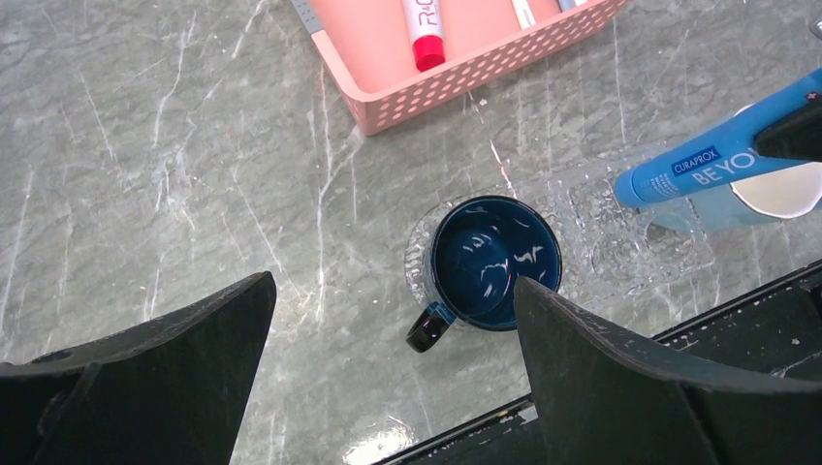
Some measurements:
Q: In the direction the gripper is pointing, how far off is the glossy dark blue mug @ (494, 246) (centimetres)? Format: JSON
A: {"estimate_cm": 13.0}
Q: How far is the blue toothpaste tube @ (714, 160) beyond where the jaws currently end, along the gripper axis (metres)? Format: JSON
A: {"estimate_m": 0.093}
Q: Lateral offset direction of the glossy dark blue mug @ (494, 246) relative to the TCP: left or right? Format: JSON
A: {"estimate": "right"}
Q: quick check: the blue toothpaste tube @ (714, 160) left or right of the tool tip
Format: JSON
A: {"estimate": "right"}
